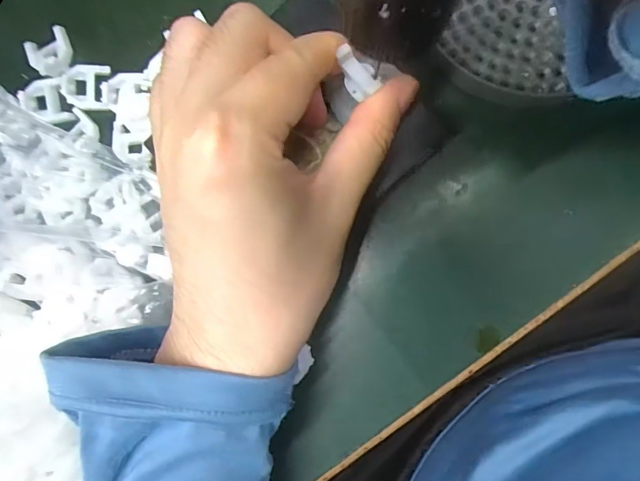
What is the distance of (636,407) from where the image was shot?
27.7 centimetres

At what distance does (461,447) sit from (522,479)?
0.174 ft

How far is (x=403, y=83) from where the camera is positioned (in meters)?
0.175

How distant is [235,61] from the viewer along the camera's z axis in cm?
15.4

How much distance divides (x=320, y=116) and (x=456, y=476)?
262 millimetres

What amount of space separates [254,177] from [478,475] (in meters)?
0.266

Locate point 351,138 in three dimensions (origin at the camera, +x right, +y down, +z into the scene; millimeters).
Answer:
(11, -37, 171)

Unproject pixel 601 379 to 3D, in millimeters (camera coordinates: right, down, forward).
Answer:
(188, 93, 313)

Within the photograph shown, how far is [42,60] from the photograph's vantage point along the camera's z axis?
23.8 cm

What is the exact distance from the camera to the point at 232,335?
155mm

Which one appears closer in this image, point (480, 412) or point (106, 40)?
point (106, 40)

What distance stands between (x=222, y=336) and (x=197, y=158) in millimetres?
60

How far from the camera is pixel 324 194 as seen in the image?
0.533 feet

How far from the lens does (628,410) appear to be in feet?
0.912

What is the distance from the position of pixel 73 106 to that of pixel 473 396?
0.324 meters

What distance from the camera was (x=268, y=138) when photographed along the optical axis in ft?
0.451

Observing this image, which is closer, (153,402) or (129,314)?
(153,402)

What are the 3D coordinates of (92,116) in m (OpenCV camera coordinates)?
(-0.118, -0.065, 0.244)

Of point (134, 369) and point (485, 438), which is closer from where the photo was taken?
point (134, 369)

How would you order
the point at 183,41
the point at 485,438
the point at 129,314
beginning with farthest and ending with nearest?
1. the point at 485,438
2. the point at 129,314
3. the point at 183,41

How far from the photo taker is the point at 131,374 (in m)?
0.164

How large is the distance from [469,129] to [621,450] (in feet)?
0.642

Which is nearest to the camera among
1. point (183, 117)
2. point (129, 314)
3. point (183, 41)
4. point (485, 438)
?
point (183, 117)
